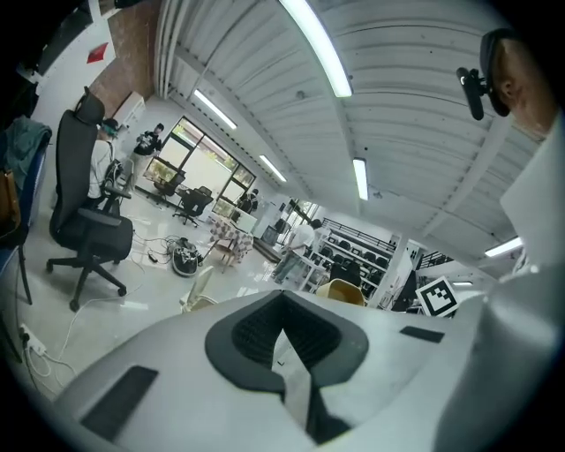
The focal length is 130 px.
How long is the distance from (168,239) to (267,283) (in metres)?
1.925

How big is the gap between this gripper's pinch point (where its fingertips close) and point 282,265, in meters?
2.959

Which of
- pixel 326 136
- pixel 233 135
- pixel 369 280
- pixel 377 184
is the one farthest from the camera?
pixel 233 135

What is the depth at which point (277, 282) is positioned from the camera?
9.205 feet

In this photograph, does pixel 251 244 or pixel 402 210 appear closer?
pixel 251 244

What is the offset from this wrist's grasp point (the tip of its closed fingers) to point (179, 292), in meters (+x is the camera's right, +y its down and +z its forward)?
(-1.001, 0.606, 0.927)

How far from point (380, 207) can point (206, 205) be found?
4.591m

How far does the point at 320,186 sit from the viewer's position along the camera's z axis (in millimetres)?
4158

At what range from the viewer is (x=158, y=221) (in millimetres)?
2051

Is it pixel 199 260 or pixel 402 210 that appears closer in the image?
pixel 199 260

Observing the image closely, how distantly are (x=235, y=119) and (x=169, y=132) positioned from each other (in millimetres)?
2102

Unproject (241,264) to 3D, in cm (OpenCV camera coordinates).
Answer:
(-85.0, 83.6, 273.1)

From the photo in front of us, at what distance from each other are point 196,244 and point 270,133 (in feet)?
9.844

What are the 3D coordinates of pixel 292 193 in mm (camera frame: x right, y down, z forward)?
(474, -1312, 5384)

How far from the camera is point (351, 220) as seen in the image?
7826 mm

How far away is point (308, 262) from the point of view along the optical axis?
2.908 metres

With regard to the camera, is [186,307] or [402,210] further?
[402,210]

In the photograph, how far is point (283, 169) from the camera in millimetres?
4228

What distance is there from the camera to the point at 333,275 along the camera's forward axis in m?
1.831

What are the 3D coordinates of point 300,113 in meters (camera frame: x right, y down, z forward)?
(0.340, -1.963, 1.911)

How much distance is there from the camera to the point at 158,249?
4.541 feet

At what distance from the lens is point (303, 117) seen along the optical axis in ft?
6.504

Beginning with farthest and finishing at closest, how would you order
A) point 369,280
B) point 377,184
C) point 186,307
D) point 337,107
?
point 369,280 > point 377,184 > point 337,107 > point 186,307

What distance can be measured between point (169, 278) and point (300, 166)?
3841 millimetres

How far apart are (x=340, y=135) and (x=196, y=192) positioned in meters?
3.197

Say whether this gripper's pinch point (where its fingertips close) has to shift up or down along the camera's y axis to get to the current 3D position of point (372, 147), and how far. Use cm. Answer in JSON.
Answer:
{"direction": "up", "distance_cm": 135.1}

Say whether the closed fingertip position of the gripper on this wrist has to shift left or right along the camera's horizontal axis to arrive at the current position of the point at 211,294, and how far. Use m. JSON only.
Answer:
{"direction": "left", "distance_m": 0.799}
